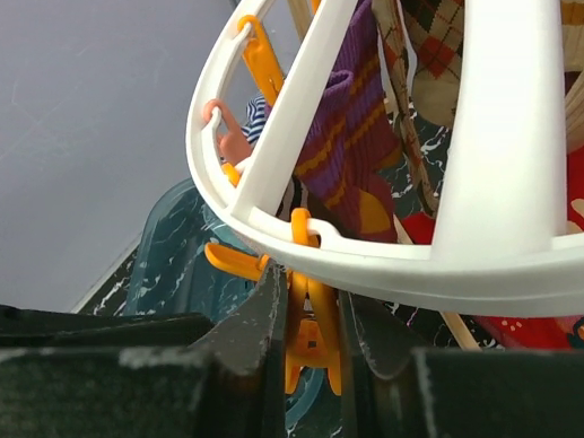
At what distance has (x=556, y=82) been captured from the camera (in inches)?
3.69

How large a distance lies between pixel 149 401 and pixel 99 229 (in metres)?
0.76

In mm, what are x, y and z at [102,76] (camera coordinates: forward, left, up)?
(651, 272, 206)

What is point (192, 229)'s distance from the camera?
2.283 feet

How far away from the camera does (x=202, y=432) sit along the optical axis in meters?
0.04

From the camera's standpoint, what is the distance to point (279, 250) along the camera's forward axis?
11.2cm

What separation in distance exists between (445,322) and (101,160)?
1.797 feet

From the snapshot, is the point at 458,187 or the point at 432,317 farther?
the point at 432,317

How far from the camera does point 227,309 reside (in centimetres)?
60.5

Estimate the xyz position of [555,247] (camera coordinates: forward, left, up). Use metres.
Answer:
(0.076, -0.047, -0.005)

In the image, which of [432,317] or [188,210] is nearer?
[432,317]

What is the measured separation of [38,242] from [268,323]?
67.7cm

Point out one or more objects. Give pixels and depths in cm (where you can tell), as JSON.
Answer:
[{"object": "orange plastic clip", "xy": [313, 361], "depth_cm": 12.5}, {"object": "round white plastic hanger", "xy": [499, 110]}]

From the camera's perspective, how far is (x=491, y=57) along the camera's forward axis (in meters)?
0.10

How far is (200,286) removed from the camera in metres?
0.64

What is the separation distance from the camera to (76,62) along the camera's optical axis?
0.62 meters

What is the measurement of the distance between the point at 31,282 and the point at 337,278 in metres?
0.70

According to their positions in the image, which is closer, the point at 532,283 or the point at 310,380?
the point at 532,283
